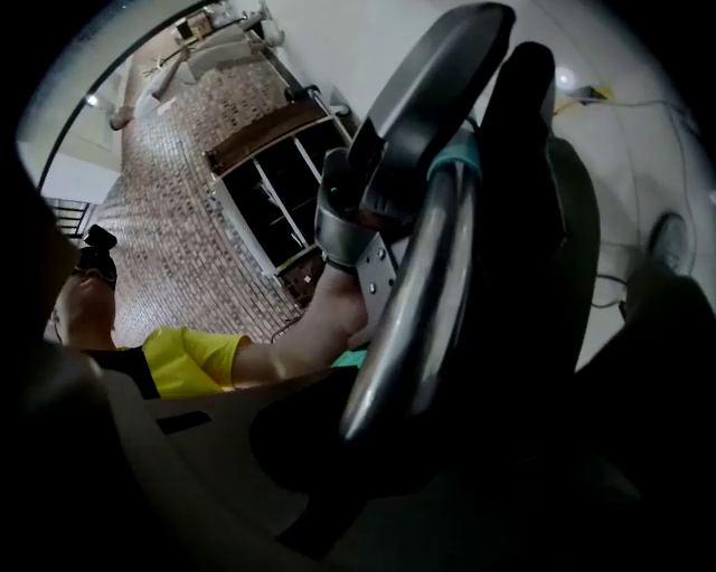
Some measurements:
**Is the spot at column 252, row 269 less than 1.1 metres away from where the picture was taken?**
No.

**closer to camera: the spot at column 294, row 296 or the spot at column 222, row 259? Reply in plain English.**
The spot at column 294, row 296 is closer.

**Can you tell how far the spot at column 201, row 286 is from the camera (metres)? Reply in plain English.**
About 1.32 metres from the camera.

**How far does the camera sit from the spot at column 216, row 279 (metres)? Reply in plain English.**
The depth is 1.34 metres.

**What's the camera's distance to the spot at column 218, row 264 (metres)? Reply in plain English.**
I'd say 1.33 metres.

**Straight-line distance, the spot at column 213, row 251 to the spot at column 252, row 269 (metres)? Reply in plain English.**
Roughly 0.45 metres in a straight line.

